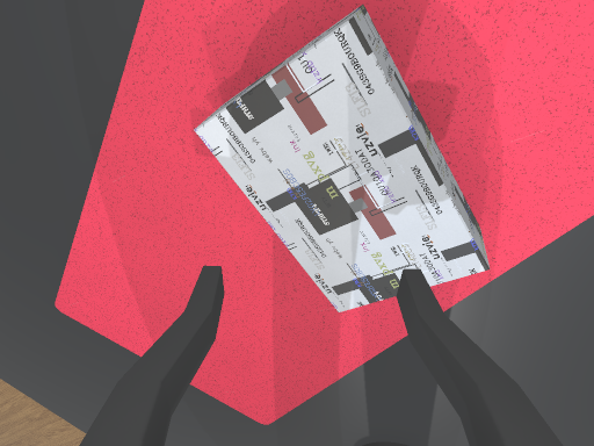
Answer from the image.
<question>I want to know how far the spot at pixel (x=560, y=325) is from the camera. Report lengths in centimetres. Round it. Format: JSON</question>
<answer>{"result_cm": 25}</answer>
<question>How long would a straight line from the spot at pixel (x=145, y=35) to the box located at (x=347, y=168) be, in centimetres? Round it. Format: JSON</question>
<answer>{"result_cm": 13}</answer>
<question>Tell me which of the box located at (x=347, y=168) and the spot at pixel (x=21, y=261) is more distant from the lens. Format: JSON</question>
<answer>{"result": "spot at pixel (x=21, y=261)"}</answer>
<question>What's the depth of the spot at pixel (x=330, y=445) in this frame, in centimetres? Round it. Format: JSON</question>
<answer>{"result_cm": 41}</answer>
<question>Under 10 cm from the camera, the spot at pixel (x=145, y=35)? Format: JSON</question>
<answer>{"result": false}</answer>
